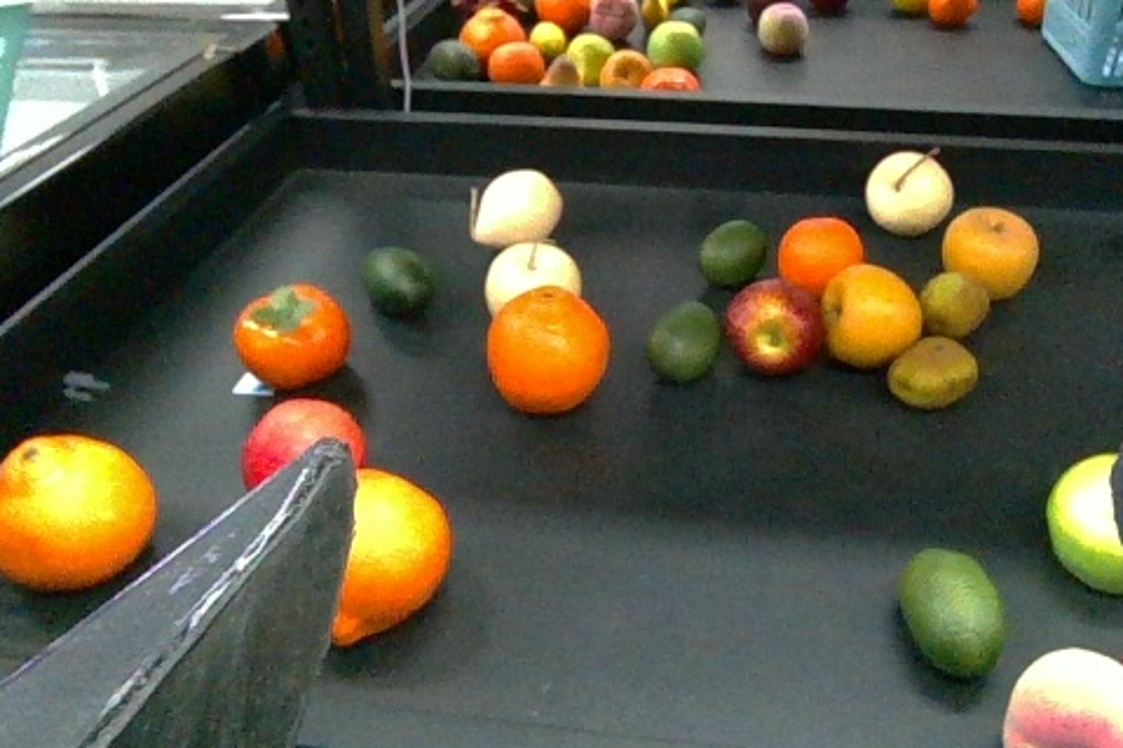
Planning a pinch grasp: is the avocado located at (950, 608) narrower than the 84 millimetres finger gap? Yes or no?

yes

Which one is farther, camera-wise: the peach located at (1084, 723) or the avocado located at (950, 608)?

the avocado

